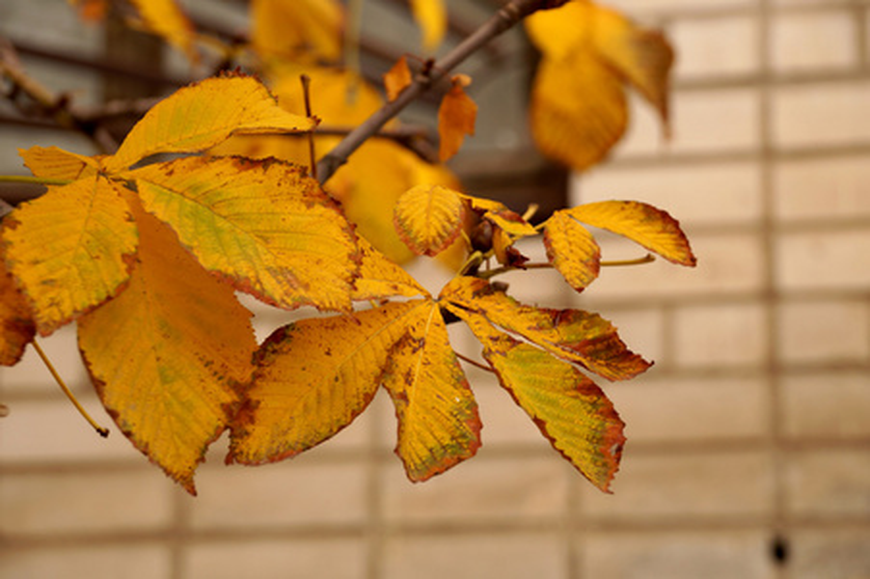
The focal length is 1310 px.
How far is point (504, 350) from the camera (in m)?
0.505
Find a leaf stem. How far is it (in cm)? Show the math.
Position in the image: (68, 392)
Opposite edges: (33, 340), (103, 437)
Span in the image = sqrt((103 - 33)^2 + (437 - 340)^2) = 120 px
True span ≈ 4.7 cm
Depth = focal length * true span / span in the image = 1310 * 4.7 / 120 = 51.3 cm
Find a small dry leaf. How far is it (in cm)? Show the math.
Position in the image: (456, 118)
Opposite edges: (446, 159), (463, 76)
Span in the image = sqrt((463 - 446)^2 + (159 - 76)^2) = 85 px
True span ≈ 4.0 cm
Depth = focal length * true span / span in the image = 1310 * 4.0 / 85 = 61.6 cm
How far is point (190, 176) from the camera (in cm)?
48.6
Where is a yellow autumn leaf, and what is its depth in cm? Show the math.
Position in the image: (168, 354)
Opposite edges: (149, 215), (191, 493)
Span in the image = sqrt((191 - 149)^2 + (493 - 215)^2) = 281 px
True span ≈ 10.3 cm
Depth = focal length * true span / span in the image = 1310 * 10.3 / 281 = 48.0 cm
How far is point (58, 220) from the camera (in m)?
0.477
